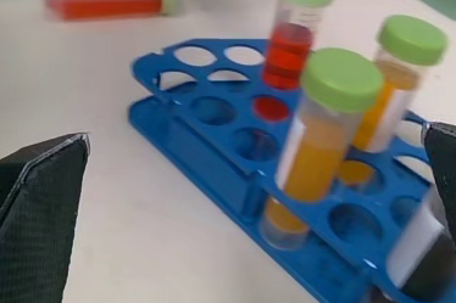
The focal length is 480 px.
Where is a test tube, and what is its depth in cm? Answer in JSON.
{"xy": [412, 46], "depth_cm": 23.3}
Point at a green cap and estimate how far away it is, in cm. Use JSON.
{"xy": [339, 78], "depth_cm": 19.5}
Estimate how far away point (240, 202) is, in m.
0.262
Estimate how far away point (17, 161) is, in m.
0.077
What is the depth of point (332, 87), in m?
0.192
